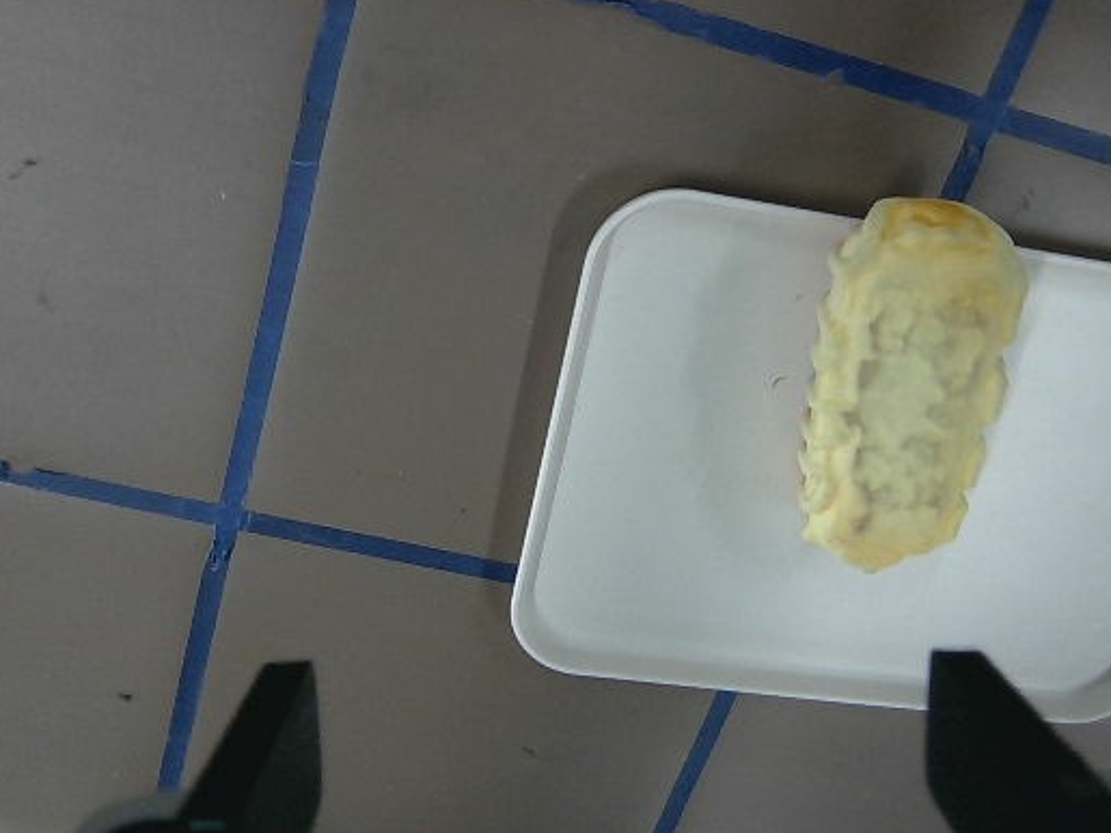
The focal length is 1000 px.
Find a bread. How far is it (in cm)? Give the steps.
Location: (922, 305)
Edge pixels: (815, 365), (998, 404)
Span in the image = sqrt((998 - 815)**2 + (404 - 365)**2) = 187 px
True span ~ 6.6 cm
Distance from the camera = focal length * true span / span in the image = 1000 * 6.6 / 187 = 35.3 cm
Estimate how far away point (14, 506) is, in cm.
40.1
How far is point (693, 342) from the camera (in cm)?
39.3
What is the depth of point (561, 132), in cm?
36.1
